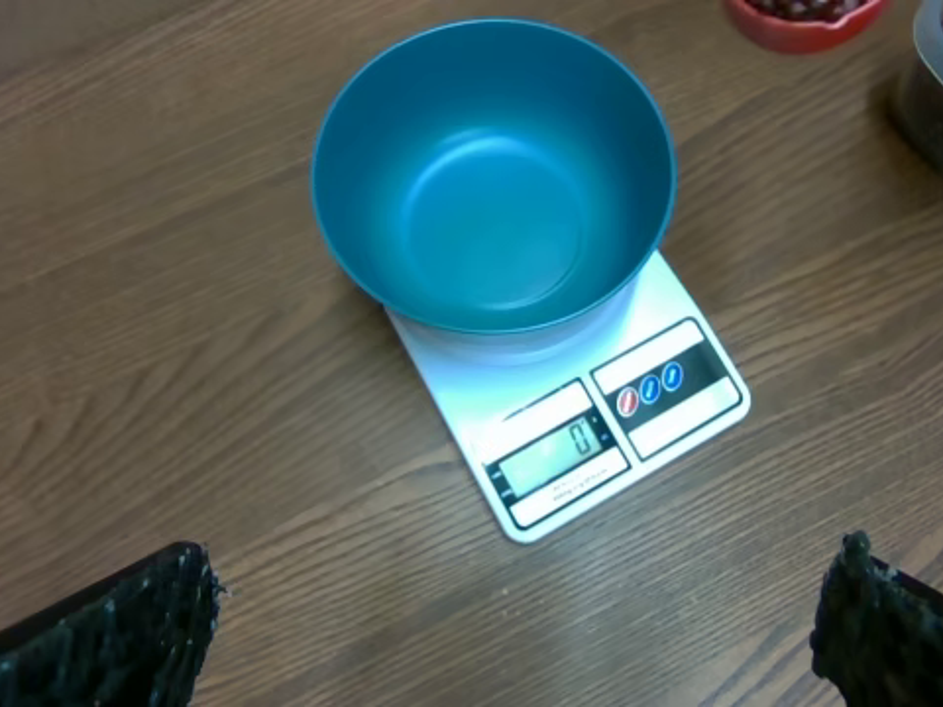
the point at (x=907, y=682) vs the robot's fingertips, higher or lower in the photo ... lower
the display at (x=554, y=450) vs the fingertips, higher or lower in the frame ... higher
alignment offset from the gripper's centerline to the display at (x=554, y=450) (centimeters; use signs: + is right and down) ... (1, 12)
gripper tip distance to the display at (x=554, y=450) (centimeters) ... 24
